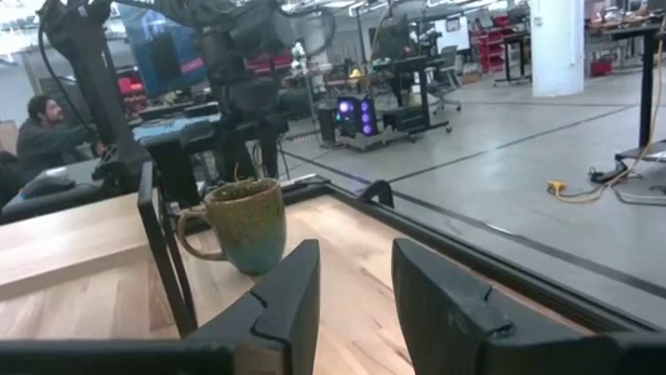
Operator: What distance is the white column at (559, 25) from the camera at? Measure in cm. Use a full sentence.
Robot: The distance between the lens and the white column at (559, 25) is 445.6 centimetres.
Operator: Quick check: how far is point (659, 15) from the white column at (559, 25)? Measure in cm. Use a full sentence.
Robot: The 3D distance between point (659, 15) and the white column at (559, 25) comes to 255.6 centimetres.
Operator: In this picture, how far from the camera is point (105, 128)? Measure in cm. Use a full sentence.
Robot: The z-distance from the camera to point (105, 128) is 63.8 centimetres.
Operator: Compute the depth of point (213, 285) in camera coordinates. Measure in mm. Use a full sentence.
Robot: Point (213, 285) lies at roughly 514 millimetres from the camera.
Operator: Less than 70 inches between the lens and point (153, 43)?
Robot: yep
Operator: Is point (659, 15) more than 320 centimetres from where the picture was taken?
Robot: nope
